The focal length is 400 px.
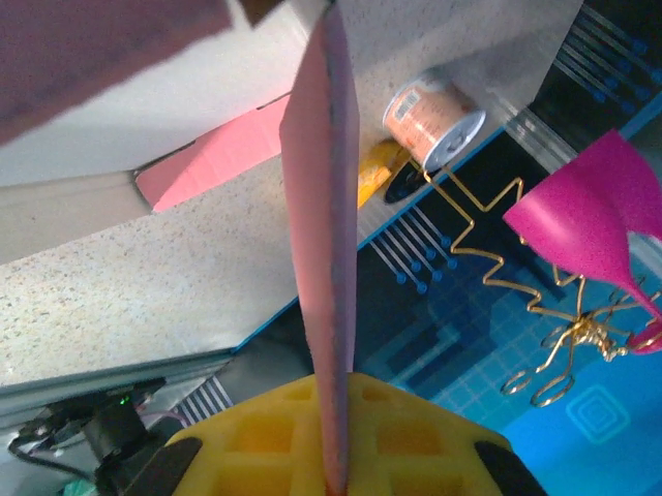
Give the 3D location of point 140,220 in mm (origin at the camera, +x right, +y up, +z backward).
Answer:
(-133, 19, -280)

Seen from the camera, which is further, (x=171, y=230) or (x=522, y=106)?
(x=522, y=106)

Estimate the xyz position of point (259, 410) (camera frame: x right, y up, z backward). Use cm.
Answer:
(-1.3, -2.9, -7.1)

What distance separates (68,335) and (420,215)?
0.621 meters

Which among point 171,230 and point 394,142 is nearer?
point 171,230

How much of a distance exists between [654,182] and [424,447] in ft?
1.558

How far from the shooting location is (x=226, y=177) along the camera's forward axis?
0.236 meters

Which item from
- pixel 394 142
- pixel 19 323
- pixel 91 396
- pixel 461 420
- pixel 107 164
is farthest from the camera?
pixel 91 396

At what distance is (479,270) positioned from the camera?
75.5 centimetres

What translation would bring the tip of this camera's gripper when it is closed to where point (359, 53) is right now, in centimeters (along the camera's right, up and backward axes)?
(1.9, 17.3, -19.3)

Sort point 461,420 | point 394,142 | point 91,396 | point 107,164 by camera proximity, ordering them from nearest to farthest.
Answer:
1. point 461,420
2. point 107,164
3. point 394,142
4. point 91,396

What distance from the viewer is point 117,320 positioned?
37.4 centimetres

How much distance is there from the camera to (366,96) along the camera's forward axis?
34.0 centimetres

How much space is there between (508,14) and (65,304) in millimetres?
468

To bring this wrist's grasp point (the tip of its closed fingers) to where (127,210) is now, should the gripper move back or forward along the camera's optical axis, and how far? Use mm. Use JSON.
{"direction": "forward", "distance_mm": 146}

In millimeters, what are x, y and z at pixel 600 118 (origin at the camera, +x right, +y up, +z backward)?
(412, 198, -609)

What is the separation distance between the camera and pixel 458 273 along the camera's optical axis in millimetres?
763

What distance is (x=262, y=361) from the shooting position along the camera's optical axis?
0.817m

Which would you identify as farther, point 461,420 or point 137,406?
point 137,406

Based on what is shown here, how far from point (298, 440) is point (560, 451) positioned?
0.798 m

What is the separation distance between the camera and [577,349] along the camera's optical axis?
698 mm

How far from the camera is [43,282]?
266 millimetres

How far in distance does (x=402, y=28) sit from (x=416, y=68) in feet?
0.210

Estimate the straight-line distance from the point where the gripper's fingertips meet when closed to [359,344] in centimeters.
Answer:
70.8

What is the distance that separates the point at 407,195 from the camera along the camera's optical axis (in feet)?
1.933

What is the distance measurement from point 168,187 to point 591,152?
0.410 metres

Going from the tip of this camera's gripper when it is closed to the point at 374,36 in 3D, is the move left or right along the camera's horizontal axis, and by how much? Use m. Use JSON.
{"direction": "right", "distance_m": 0.030}
